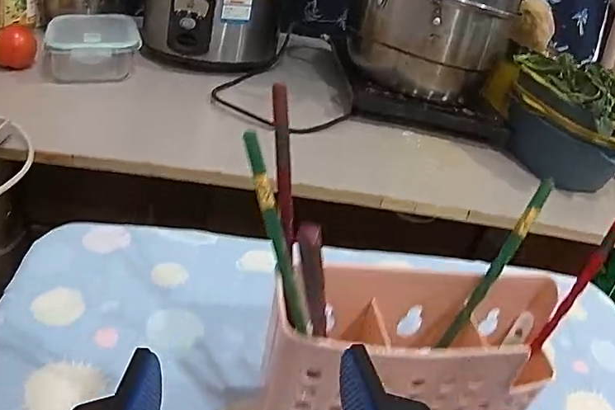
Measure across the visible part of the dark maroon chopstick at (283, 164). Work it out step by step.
Actual span: about 8.8 cm
Edges: (278, 82), (289, 252)
Span in pixels = sqrt((289 - 278)^2 + (252 - 82)^2) = 170 px
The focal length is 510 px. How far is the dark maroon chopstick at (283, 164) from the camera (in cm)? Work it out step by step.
Depth = focal length * actual span / span in pixels = 510 * 8.8 / 170 = 26.4 cm
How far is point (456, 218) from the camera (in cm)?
58.7
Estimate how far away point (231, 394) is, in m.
0.369
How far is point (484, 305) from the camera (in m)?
0.302
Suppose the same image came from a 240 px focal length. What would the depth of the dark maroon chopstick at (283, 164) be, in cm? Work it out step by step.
Depth = focal length * actual span / span in pixels = 240 * 8.8 / 170 = 12.4 cm
